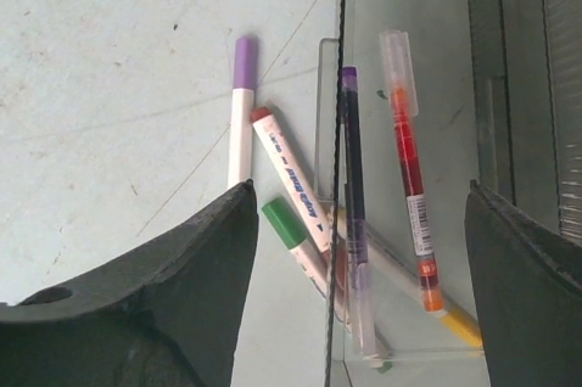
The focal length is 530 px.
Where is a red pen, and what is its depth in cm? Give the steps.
Position in the image: (395, 49)
Opposite edges: (392, 32), (431, 312)
Apparent size = √((431 − 392)² + (312 − 32)²) = 283 px
True size ≈ 14.2 cm
Distance from the camera = focal length × true size ÷ apparent size = 530 × 14.2 ÷ 283 = 26.6 cm
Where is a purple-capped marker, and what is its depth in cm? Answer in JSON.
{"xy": [245, 67], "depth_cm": 31.4}
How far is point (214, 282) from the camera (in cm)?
10.5
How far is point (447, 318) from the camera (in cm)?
32.2
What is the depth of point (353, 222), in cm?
25.2
